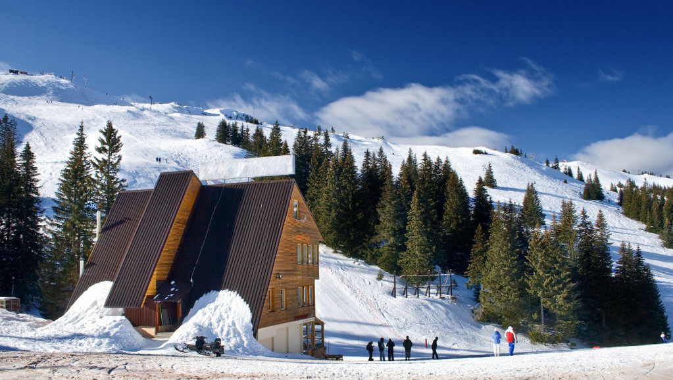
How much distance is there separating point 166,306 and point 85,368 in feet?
35.8

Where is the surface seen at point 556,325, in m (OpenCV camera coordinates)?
(18.07, 11.17, 38.00)

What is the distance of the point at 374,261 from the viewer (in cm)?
4781

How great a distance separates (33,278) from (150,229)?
19.9 m

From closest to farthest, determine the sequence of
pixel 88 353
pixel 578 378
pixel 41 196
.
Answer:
pixel 578 378 < pixel 88 353 < pixel 41 196

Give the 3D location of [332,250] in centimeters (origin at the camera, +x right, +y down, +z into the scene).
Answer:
(-43, 663, 5091)

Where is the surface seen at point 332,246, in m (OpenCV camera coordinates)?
(-0.43, 6.20, 50.38)

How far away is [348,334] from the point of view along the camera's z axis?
3328 cm

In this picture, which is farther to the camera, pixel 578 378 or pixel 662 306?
pixel 662 306

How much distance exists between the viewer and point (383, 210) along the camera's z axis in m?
48.3

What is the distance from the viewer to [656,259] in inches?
2872

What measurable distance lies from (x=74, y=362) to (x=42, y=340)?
5.65 meters

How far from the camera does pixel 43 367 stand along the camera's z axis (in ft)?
41.7

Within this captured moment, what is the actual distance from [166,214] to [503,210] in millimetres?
31640

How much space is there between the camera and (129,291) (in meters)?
23.4

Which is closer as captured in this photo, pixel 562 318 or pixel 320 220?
pixel 562 318

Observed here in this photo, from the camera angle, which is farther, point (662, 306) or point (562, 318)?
point (662, 306)

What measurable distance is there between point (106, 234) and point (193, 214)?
574 cm

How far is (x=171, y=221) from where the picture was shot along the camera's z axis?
25266 mm

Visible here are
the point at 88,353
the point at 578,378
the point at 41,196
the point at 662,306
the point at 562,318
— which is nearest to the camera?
the point at 578,378

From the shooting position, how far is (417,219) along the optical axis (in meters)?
44.1

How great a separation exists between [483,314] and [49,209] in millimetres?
52698

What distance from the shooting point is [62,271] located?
120 feet
